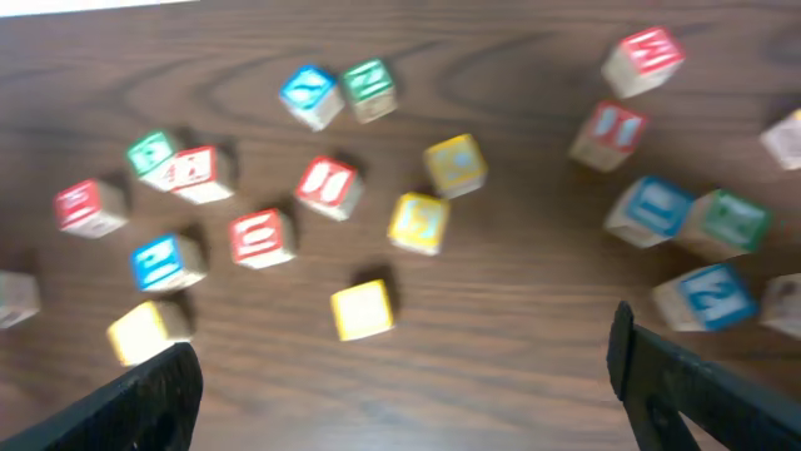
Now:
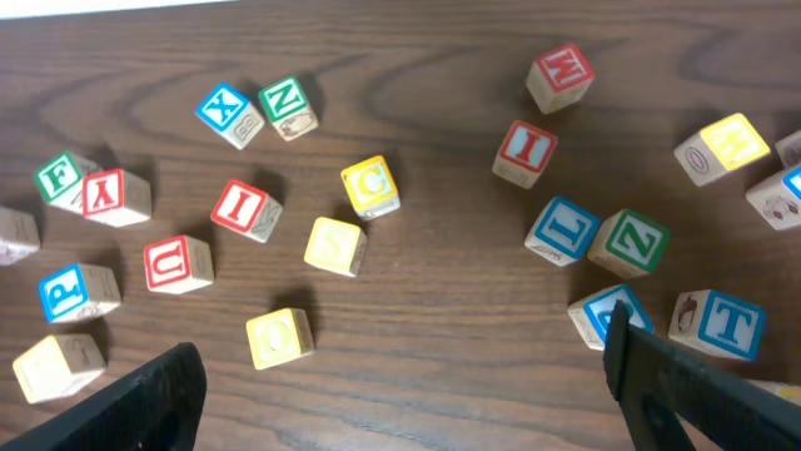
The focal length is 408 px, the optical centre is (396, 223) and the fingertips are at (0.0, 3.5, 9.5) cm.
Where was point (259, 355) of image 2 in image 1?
[344, 327]
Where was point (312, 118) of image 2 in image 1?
[392, 100]
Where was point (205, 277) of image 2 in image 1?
[290, 252]
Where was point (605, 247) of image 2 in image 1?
[698, 227]
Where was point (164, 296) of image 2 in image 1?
[246, 270]
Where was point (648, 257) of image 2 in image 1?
[750, 236]
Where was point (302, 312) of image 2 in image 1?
[386, 287]
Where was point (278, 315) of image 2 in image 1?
[364, 287]
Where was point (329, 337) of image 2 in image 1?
[411, 313]
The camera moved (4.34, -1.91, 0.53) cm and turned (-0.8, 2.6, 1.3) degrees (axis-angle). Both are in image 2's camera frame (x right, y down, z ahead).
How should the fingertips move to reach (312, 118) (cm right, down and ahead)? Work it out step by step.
Same point in image 1: (392, 100)
Lens distortion: small
Corrected for the turn = (392, 100) rotated by (0.8, -2.6, -1.3) degrees = (371, 94)
Disparity in x = 371 - 312 = 59 px
Pixels from centre = 371 - 396 = -25 px
Depth = (focal length * move right - pixels from centre * move ahead) / disparity = (408 * 4.34 - (-25) * 0.53) / 59 = (1770.72 - (-13.25)) / 59 = 1783.97 / 59 = 30.2 cm
Right of the camera = (x - centre x) * depth / focal length = (312 - 396) * 30.2 / 408 = -6.2 cm
Down from the camera = (y - centre y) * depth / focal length = (118 - 223) * 30.2 / 408 = -7.8 cm
Offset = (right, down, depth) - fingertips = (-6.2, -7.8, 30.2) - (0.0, 3.5, 9.5) = (-6.2, -11.3, 20.7) cm
Would closing now pinch that exact spot? no
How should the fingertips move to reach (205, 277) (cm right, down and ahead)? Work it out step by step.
Same point in image 1: (290, 252)
Lens distortion: small
Corrected for the turn = (290, 252) rotated by (0.8, -2.6, -1.3) degrees = (271, 249)
Disparity in x = 271 - 205 = 66 px
Pixels from centre = 271 - 396 = -125 px
Depth = (focal length * move right - pixels from centre * move ahead) / disparity = (408 * 4.34 - (-125) * 0.53) / 66 = (1770.72 - (-66.25)) / 66 = 1836.97 / 66 = 27.8 cm
Right of the camera = (x - centre x) * depth / focal length = (205 - 396) * 27.8 / 408 = -13.0 cm
Down from the camera = (y - centre y) * depth / focal length = (277 - 223) * 27.8 / 408 = 3.7 cm
Offset = (right, down, depth) - fingertips = (-13.0, 3.7, 27.8) - (0.0, 3.5, 9.5) = (-13.0, 0.2, 18.3) cm
Would closing now pinch that exact spot? no
